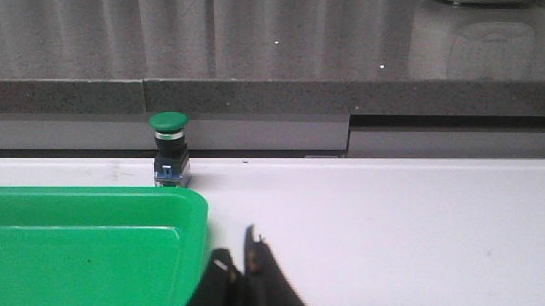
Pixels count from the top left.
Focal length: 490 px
[request] Sorting detections by x ascending, would the green tray near x=51, y=288 come before or after an object sitting exactly at the image centre?
[reply] Before
[request] Would a leftward sideways sweep of the gripper, in the camera's view, be the direction that could clip the green button near x=166, y=121?
[reply] Yes
